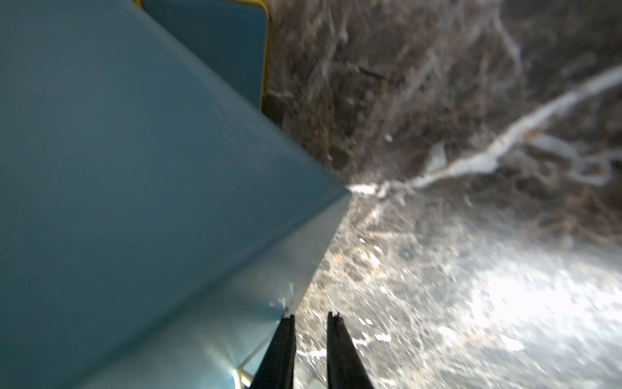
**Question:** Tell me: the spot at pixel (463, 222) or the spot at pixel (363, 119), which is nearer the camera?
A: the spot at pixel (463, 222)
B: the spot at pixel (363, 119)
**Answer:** A

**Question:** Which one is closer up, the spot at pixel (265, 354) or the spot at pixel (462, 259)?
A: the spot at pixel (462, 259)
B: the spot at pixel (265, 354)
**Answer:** B

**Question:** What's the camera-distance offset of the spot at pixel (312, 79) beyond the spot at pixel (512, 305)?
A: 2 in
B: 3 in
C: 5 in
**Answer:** A

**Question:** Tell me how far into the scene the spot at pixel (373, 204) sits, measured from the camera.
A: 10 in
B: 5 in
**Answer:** B

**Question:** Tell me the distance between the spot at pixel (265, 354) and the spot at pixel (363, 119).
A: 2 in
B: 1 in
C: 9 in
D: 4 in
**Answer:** D

